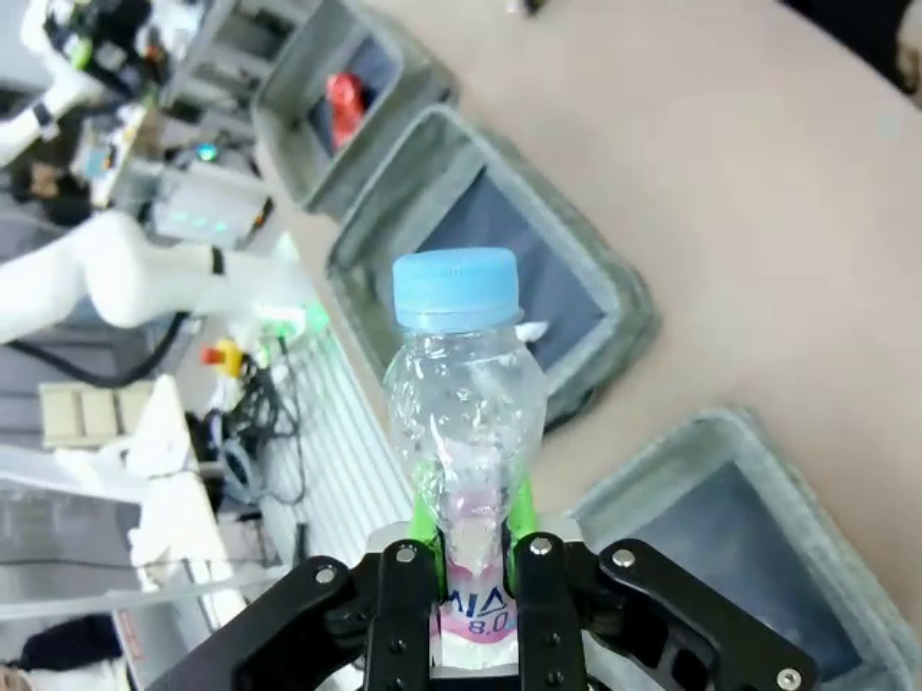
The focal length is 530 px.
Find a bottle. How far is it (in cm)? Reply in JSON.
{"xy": [466, 387], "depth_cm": 11.5}
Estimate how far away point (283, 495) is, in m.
0.934
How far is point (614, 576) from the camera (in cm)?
9.6
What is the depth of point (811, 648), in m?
0.288
